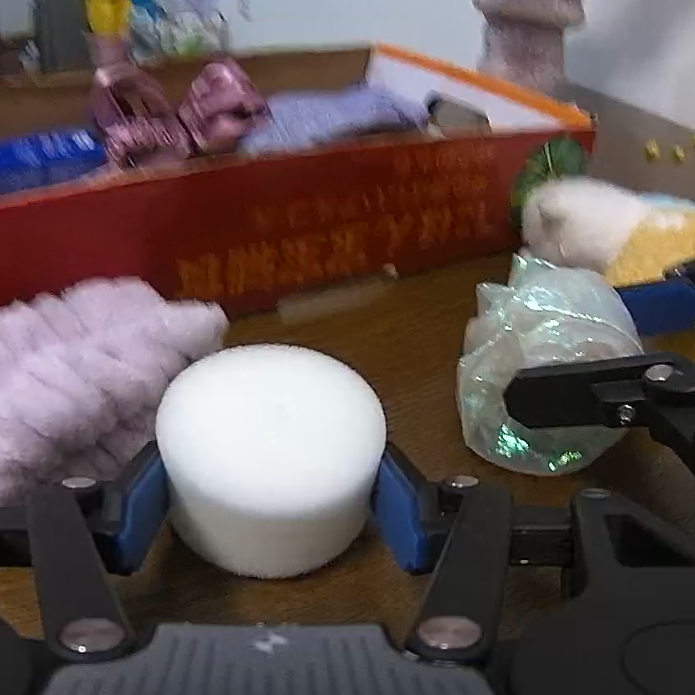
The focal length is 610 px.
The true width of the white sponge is 4.8cm.
